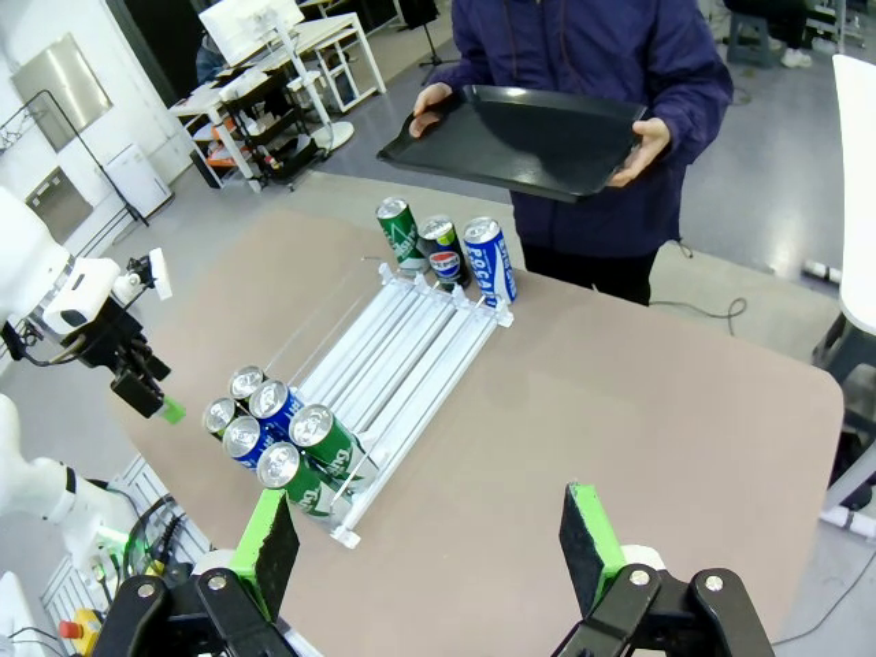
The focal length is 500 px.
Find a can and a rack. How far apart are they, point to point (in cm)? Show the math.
Can: pixel (485, 240), depth ≈ 61.2 cm
Rack: pixel (388, 372), depth ≈ 75.3 cm
Difference across the image ≈ 21.8 cm
Depth difference = 75.3 − 61.2 = 14.1 cm
Total distance = √(difference across the image² + depth difference²) = √(21.8² + 14.1²) = 26.0 cm
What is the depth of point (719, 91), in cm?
52.8
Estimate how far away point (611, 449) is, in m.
0.54
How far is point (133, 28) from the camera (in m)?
2.76
